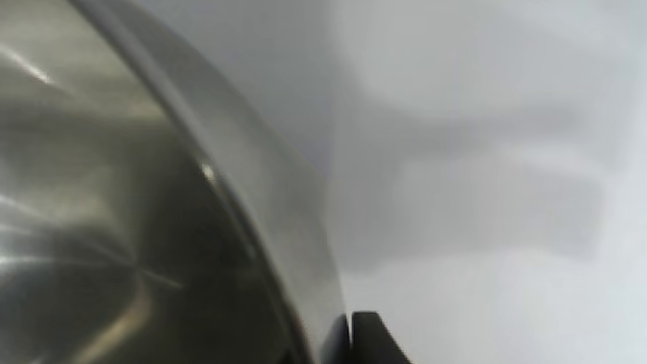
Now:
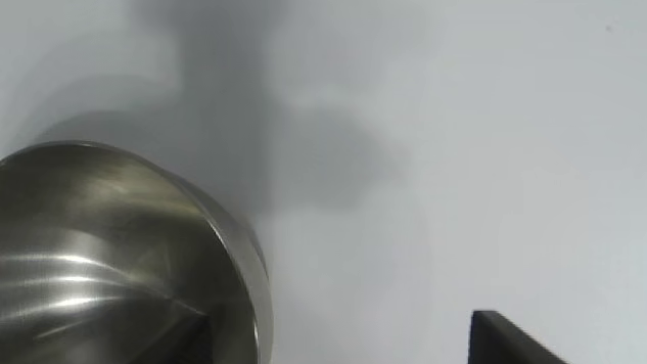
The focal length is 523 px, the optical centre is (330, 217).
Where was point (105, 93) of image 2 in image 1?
out of view
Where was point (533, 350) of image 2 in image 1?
on the gripper
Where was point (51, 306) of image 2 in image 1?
out of view
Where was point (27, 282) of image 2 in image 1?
out of view
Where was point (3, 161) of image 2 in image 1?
out of view
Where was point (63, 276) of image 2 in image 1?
out of view
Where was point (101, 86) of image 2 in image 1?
out of view
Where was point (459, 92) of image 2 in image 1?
out of view
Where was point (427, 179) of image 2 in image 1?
out of view
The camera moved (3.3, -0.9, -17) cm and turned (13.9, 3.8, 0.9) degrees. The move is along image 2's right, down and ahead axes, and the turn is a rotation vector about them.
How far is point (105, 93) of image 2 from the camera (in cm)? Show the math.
In image 1: out of view, so can't triangulate
Depth ≈ 36.0 cm
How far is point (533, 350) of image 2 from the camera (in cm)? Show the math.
In image 1: it moves with the camera, so can't triangulate
Depth ≈ 9.8 cm
